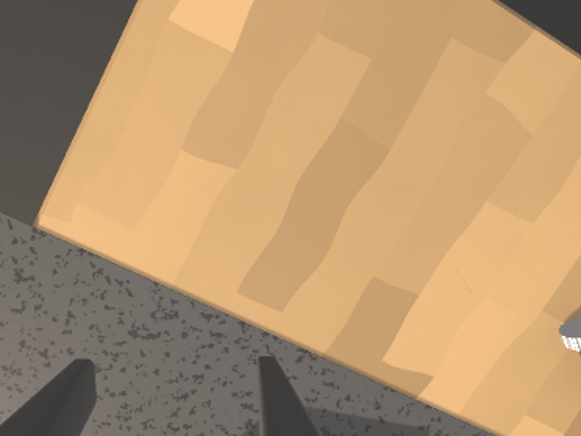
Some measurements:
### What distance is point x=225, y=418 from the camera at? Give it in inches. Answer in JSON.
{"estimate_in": 8.4}

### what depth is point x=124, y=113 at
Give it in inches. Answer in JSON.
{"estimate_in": 7.4}

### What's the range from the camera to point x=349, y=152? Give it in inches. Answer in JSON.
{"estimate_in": 7.8}

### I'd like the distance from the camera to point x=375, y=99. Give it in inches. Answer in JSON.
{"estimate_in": 7.7}

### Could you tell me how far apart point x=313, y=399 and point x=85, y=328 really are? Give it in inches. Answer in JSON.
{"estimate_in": 3.7}

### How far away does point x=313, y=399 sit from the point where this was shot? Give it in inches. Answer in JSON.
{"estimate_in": 8.5}

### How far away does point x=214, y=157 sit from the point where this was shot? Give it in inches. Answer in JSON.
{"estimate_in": 7.6}

